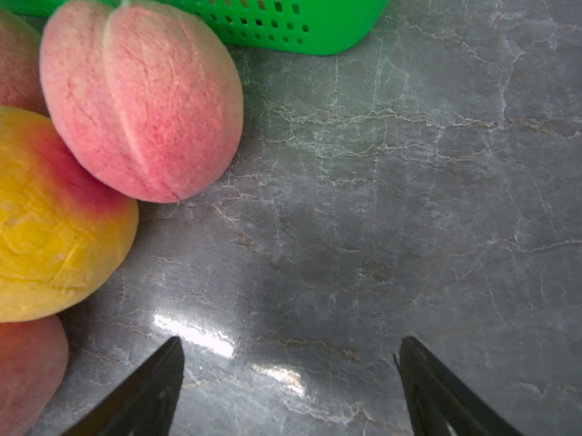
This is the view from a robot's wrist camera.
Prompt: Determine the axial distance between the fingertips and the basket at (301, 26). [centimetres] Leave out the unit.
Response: 7.6

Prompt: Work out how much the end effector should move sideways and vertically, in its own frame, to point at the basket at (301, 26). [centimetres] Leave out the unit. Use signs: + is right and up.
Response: (0.5, 11.0)

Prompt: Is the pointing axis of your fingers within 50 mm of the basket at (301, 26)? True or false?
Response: false

